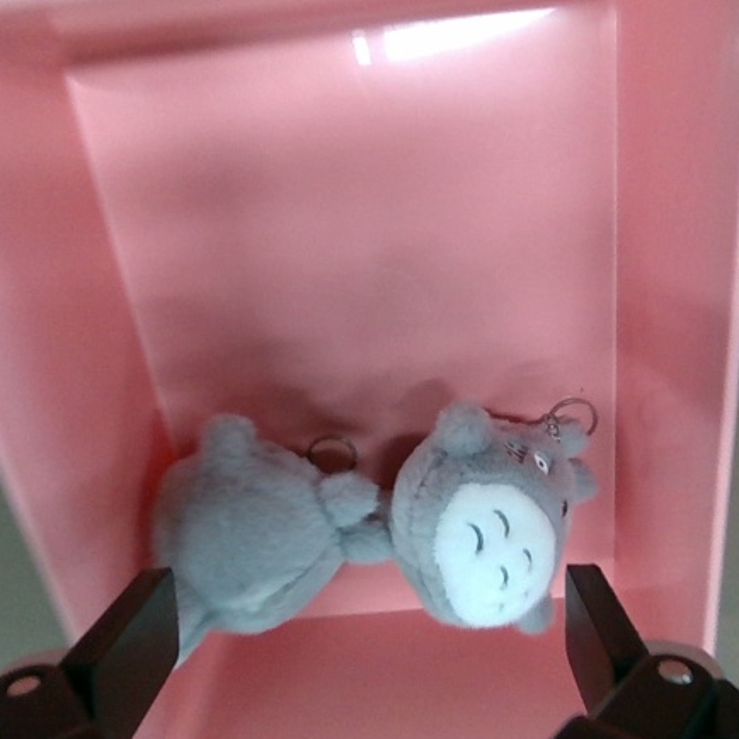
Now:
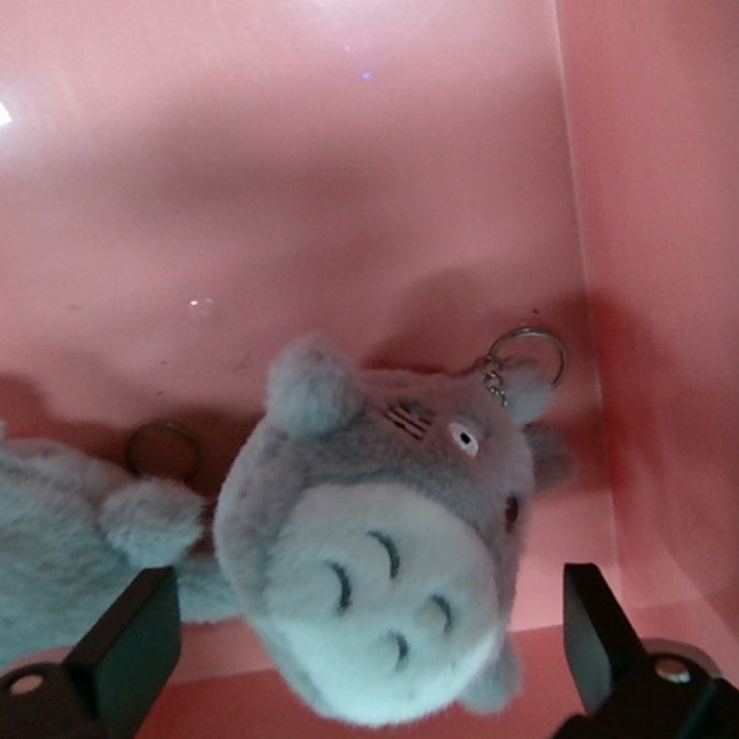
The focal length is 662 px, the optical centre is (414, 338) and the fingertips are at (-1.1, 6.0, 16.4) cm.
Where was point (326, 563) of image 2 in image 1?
[471, 526]
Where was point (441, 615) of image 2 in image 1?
[527, 561]
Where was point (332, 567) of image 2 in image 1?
[474, 529]
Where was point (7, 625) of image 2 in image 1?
[273, 549]
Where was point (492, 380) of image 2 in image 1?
[552, 429]
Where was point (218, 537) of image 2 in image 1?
[396, 508]
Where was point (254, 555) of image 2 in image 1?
[430, 519]
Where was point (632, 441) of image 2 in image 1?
[630, 475]
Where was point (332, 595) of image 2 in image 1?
[473, 544]
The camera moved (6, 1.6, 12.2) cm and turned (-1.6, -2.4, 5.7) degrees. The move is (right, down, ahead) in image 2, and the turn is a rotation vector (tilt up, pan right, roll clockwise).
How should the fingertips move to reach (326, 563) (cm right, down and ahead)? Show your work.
In image 1: (471, 526)
Lens distortion: small
With the camera's turn undone = (471, 526) rotated by (1.6, 2.4, -5.7) degrees = (516, 499)
Parallax in x = 516 - 326 = 190 px
Pixels from centre = 516 - 414 = 102 px
Depth = (focal length * move right - pixels from centre * move ahead) / parallax = (662 * 6 - 102 * 12.2) / 190 = (3972 - 1244.4) / 190 = 2727.6 / 190 = 14.4 cm
Right of the camera = (x - centre x) * depth / focal length = (326 - 414) * 14.4 / 662 = -1.9 cm
Down from the camera = (y - centre y) * depth / focal length = (563 - 338) * 14.4 / 662 = 4.9 cm
From the fingertips = (right, down, depth) - fingertips = (-1.9, 4.9, 14.4) - (-1.1, 6.0, 16.4) = (-0.8, -1.1, -2.0) cm
Between the fingers? maybe
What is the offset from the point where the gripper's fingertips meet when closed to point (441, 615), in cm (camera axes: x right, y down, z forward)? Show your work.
In image 1: (527, 561)
Lens distortion: small
With the camera's turn undone = (527, 561) rotated by (1.6, 2.4, -5.7) degrees = (575, 529)
Parallax in x = 575 - 441 = 134 px
Pixels from centre = 575 - 414 = 161 px
Depth = (focal length * move right - pixels from centre * move ahead) / parallax = (662 * 6 - 161 * 12.2) / 134 = (3972 - 1964.2) / 134 = 2007.8 / 134 = 15.0 cm
Right of the camera = (x - centre x) * depth / focal length = (441 - 414) * 15.0 / 662 = 0.6 cm
Down from the camera = (y - centre y) * depth / focal length = (615 - 338) * 15.0 / 662 = 6.3 cm
From the fingertips = (right, down, depth) - fingertips = (0.6, 6.3, 15.0) - (-1.1, 6.0, 16.4) = (1.7, 0.3, -1.4) cm
Between the fingers? yes
